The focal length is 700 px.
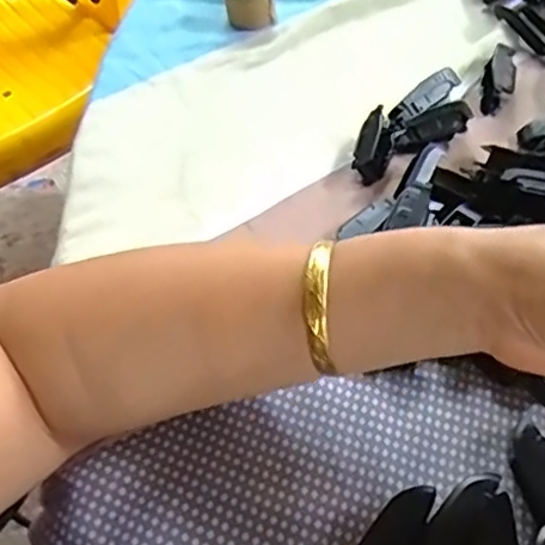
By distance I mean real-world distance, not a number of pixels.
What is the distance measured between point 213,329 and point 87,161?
0.691ft

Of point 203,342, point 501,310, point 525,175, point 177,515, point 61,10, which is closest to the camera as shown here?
point 501,310

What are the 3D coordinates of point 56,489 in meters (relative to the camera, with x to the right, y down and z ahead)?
(-0.096, 0.098, 0.322)

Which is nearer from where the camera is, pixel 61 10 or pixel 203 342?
pixel 203 342

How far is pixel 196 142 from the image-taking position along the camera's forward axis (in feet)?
1.43

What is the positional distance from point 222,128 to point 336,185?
0.09m

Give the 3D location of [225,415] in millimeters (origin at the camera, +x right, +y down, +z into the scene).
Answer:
(-22, 67, 328)

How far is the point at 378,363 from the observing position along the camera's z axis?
10.74 inches

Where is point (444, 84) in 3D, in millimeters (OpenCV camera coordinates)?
(106, -116, 427)

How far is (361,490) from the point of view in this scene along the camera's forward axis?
0.30m

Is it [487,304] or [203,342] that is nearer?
[487,304]

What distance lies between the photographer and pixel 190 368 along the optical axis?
0.896 ft

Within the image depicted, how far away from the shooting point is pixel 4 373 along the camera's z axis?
289 mm

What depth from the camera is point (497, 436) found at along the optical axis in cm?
31.3

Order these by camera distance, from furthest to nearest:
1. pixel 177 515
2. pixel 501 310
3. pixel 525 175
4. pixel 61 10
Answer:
1. pixel 61 10
2. pixel 525 175
3. pixel 177 515
4. pixel 501 310

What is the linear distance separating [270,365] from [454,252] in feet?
0.28

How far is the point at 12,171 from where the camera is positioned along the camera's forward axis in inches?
42.28

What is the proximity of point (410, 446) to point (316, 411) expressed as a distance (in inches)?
1.83

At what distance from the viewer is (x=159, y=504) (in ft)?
1.01

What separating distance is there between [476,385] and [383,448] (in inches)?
2.22

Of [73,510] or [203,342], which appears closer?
[203,342]

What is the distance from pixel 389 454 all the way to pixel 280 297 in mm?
98

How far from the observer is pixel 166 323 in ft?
0.87
